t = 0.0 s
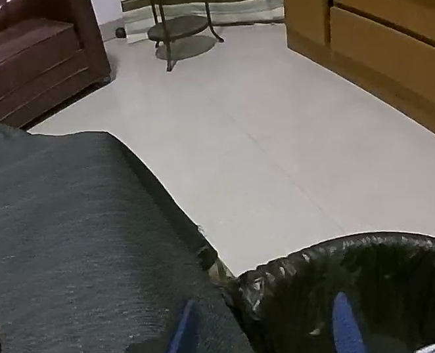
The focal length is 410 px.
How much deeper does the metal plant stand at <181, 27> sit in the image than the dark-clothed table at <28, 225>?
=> 1.484 m
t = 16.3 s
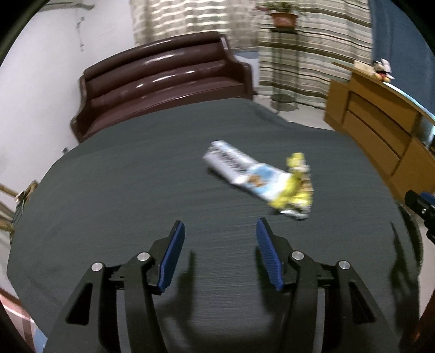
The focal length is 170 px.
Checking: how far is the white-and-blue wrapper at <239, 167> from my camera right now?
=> 0.184 m
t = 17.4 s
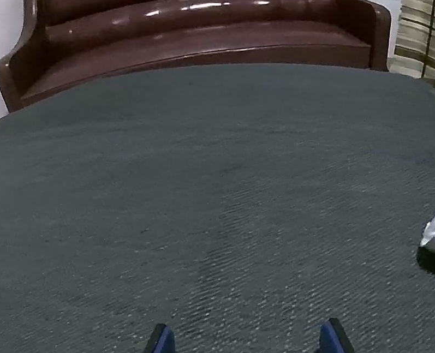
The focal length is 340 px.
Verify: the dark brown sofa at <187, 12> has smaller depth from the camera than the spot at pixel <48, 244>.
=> no
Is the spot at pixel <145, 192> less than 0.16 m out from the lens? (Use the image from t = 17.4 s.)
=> no
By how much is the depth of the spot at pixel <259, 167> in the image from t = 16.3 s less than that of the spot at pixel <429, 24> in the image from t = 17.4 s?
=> 1.298 m
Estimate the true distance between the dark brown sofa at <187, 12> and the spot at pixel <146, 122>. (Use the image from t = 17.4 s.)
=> 1.551 m
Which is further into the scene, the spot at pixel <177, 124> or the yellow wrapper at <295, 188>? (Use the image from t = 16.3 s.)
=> the spot at pixel <177, 124>
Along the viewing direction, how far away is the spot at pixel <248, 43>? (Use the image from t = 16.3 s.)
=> 1.439 m
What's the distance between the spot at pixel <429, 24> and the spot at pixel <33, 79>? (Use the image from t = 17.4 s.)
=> 2.065 m
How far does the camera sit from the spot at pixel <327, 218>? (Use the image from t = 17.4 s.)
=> 0.171 m
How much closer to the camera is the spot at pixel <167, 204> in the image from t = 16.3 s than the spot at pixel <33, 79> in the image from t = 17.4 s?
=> 1.229 m
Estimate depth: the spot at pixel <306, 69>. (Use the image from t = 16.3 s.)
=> 1.317 m
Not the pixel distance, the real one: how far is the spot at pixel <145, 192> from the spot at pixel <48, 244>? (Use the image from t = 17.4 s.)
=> 0.069 m
